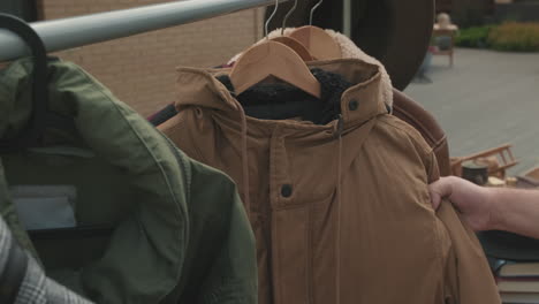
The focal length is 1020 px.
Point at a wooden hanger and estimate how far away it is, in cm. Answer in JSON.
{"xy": [274, 67], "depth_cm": 179.0}
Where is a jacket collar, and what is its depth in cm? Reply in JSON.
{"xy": [347, 68], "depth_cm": 183.0}
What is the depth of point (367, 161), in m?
1.779
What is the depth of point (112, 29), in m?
1.315
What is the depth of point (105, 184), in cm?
138.6
